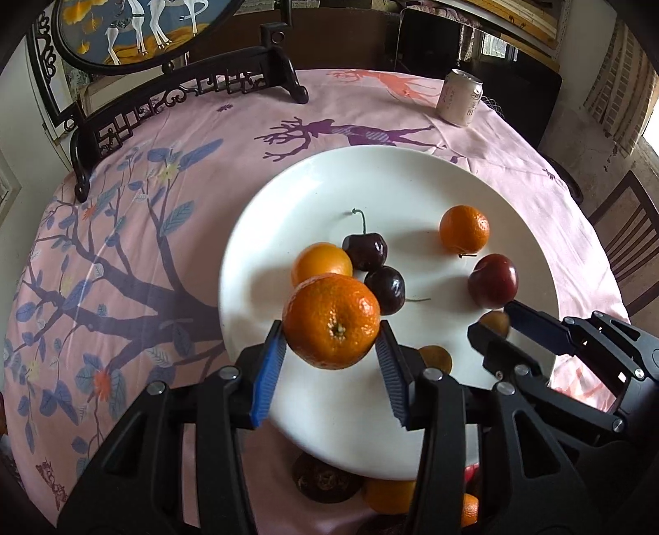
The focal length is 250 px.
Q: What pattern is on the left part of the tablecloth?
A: A blue-grey tree with leaves
Q: What's the distance to the orange seen at (331, 321) from the camera position? A rough figure will do. Answer in a sentence.
A: The camera is separated from the orange seen at (331, 321) by 101 millimetres.
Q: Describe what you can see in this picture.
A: A gripper holds an orange citrus fruit above a large white plate with cherries and other fruit, on a table covered with a pink patterned cloth.
Q: I want to know how far the spot at (233, 345) is from the spot at (501, 90). A rough figure will do. Answer in a sentence.
A: Going straight from the spot at (233, 345) to the spot at (501, 90) covers 2022 millimetres.
Q: Looking at this photo, what's the depth of the spot at (501, 90)? A rough figure will do. Answer in a sentence.
A: Measured from the camera, the spot at (501, 90) is 1141 millimetres away.
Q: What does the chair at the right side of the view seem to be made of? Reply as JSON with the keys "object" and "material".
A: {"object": "chair", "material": "wood"}
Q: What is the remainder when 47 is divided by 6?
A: The remainder is 5.
Q: Looking from the camera, how much further away is the spot at (216, 239) than the spot at (233, 345)? A rough figure will do. Answer in a sentence.
A: Along the optical axis, the spot at (216, 239) is offset behind the spot at (233, 345) by 71 millimetres.
